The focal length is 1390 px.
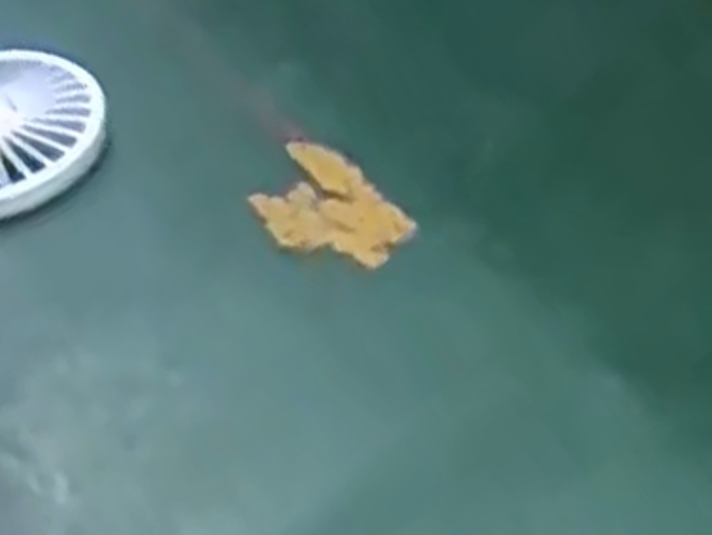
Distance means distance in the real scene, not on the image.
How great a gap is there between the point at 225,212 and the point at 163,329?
59mm

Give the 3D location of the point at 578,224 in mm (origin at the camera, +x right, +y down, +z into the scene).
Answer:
(77, -15, 479)

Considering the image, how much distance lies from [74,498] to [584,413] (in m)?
0.152

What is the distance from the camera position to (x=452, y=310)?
44.8 centimetres

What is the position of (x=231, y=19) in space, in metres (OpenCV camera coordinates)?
(-0.053, -0.105, 0.593)

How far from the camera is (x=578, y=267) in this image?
18.26 inches

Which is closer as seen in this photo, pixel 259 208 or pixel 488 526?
pixel 488 526

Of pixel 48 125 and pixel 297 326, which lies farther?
pixel 48 125

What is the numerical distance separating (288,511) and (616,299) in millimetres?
133

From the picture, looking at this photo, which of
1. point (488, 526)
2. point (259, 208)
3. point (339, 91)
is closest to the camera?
point (488, 526)

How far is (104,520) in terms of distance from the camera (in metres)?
0.395

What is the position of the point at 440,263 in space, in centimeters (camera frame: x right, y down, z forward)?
(2.9, -0.1, 46.7)

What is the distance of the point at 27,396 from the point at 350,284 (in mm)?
109

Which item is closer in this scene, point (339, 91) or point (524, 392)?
point (524, 392)

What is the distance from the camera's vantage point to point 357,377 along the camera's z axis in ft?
1.407

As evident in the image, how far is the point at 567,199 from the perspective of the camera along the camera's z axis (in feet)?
1.606

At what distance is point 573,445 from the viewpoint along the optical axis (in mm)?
405

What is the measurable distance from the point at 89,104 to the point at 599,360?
0.221 metres

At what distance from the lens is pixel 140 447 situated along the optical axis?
41.7 cm

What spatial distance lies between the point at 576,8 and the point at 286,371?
0.230 meters

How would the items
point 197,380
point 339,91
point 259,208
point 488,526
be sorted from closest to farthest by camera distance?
point 488,526 < point 197,380 < point 259,208 < point 339,91

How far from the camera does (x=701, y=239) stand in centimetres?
46.5

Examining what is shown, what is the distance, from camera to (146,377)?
438mm
